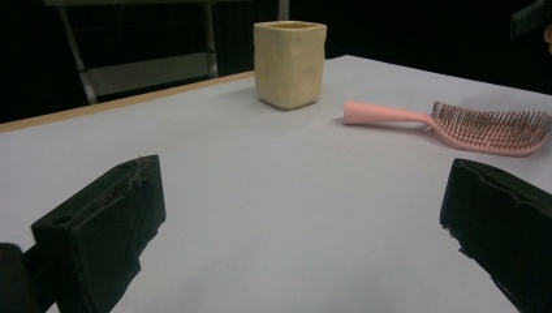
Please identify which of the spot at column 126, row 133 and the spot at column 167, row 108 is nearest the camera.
spot at column 126, row 133
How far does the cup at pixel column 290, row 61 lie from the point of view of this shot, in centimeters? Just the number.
37.0
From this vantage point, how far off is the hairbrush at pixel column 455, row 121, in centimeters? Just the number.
34.7
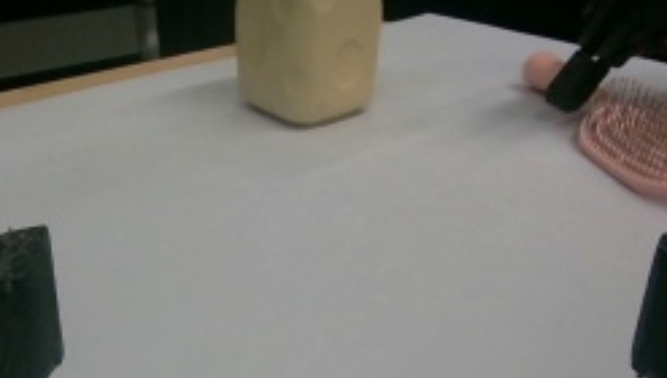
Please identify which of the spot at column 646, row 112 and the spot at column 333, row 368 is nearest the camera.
spot at column 333, row 368
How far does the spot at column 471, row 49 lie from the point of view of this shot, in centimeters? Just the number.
62.3
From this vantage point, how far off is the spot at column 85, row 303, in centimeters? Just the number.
23.3
